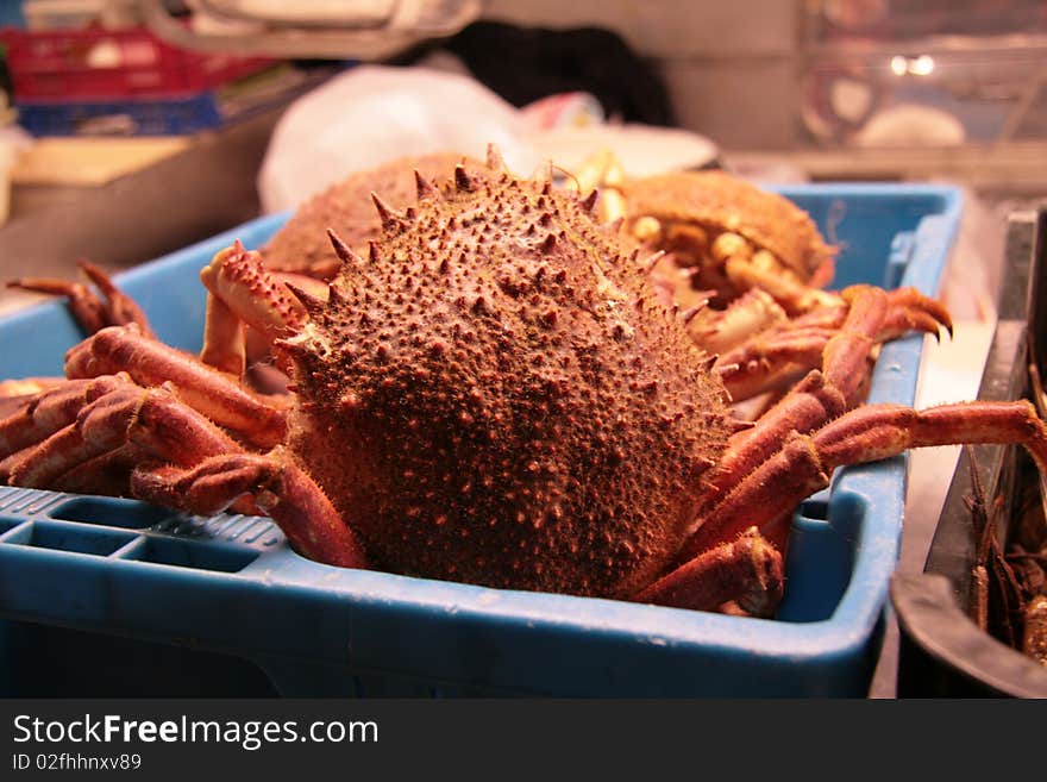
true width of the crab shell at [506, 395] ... 150mm
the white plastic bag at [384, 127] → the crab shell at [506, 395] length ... 476mm
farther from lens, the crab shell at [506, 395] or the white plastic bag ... the white plastic bag
